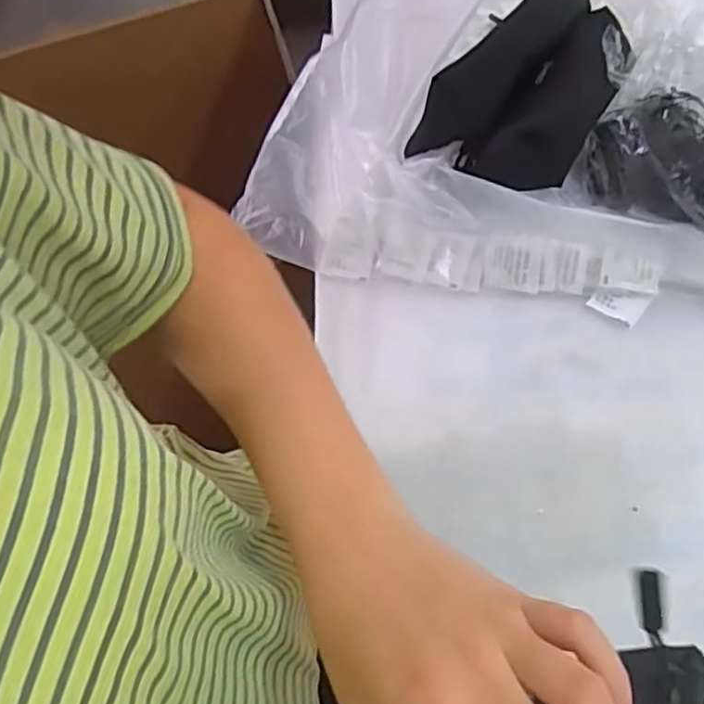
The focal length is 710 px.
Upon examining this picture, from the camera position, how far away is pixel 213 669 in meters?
0.260

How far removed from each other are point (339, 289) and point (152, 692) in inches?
14.32

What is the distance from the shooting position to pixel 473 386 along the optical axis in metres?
0.492

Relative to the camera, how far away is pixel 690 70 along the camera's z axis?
0.518 metres

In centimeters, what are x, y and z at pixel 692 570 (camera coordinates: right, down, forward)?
(20.6, 13.2, 39.8)

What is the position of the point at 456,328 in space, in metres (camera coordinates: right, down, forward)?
(0.082, -0.016, 0.517)

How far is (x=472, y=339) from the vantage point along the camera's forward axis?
0.510 m

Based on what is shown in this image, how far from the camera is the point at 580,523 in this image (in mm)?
426

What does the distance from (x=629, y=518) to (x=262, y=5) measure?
89.7 centimetres

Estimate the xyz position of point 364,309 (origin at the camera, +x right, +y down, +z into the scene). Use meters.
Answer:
(0.015, -0.031, 0.544)

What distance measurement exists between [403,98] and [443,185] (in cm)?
9.8

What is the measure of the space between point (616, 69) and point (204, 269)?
1.137 ft

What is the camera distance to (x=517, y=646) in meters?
0.228

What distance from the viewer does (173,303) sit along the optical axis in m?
0.364

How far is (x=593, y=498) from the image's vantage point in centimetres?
43.2

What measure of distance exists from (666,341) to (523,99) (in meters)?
0.209

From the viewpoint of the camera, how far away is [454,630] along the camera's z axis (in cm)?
23.6
